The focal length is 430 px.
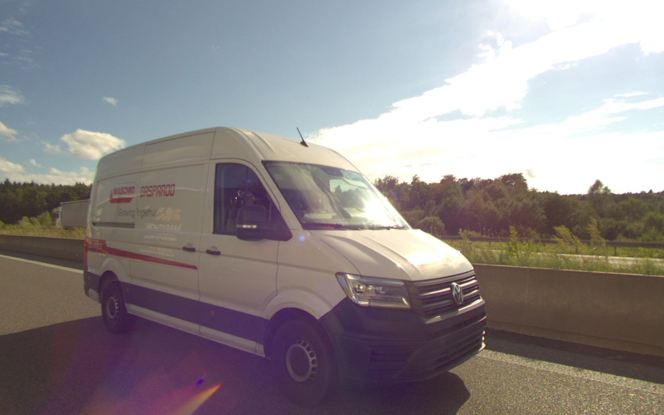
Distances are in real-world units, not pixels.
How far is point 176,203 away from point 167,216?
20 cm

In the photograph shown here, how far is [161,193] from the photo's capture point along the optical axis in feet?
17.2

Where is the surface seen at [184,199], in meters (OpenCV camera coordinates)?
(-1.57, -0.08, 4.55)

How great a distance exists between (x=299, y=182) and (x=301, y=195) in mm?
216

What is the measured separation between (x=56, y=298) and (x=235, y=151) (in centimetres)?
600

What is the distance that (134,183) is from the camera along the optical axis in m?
5.57

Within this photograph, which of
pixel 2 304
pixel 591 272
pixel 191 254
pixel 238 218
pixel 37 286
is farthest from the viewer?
pixel 37 286

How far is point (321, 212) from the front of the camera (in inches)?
222

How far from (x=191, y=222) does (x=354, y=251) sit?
1.75m

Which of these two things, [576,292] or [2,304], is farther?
[2,304]

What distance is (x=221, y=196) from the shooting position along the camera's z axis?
5165mm

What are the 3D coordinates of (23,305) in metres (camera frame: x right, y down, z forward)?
(-5.77, 1.79, 8.00)

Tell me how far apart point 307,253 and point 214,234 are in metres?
0.98

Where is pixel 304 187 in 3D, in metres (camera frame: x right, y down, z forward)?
(-0.39, -0.27, 5.98)

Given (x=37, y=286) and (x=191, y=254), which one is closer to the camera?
(x=191, y=254)

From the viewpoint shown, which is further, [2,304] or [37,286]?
[37,286]

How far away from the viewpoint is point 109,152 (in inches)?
245

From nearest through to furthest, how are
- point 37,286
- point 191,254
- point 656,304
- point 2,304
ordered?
point 191,254
point 656,304
point 2,304
point 37,286

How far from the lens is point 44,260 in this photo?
1831cm

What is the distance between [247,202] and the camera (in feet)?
20.0

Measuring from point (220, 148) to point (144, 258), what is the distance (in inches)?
64.2

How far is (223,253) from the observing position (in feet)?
13.7

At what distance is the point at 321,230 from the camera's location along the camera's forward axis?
4.89 meters
